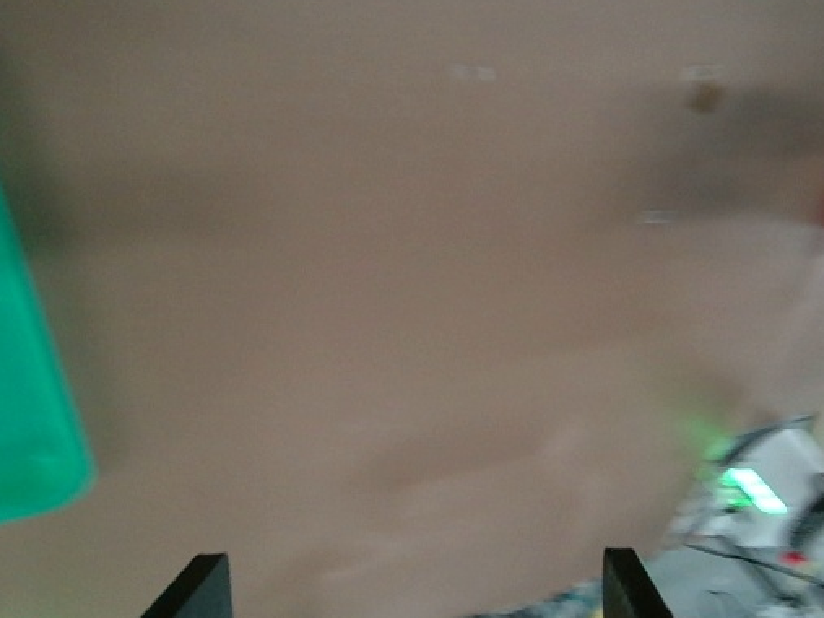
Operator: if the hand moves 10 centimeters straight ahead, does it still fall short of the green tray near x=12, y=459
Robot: yes
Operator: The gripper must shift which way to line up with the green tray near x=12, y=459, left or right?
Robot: left
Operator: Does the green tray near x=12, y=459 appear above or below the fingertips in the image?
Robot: above
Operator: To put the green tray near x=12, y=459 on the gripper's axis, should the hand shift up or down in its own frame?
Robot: down
